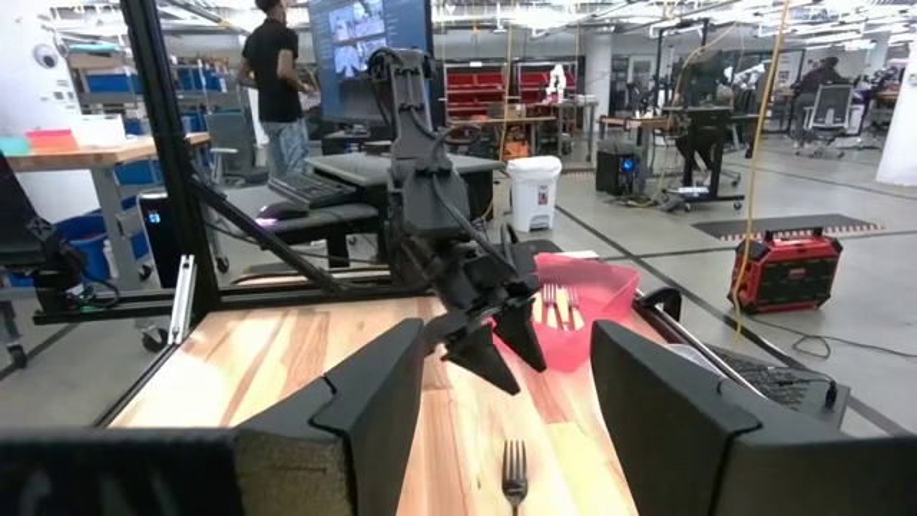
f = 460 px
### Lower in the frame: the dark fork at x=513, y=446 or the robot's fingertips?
the dark fork at x=513, y=446

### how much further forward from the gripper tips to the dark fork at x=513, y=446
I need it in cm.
28.8 centimetres

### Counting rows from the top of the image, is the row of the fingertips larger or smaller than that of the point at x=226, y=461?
smaller

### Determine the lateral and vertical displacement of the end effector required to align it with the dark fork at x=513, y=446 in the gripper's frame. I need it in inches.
right 1.6 inches, down 11.6 inches

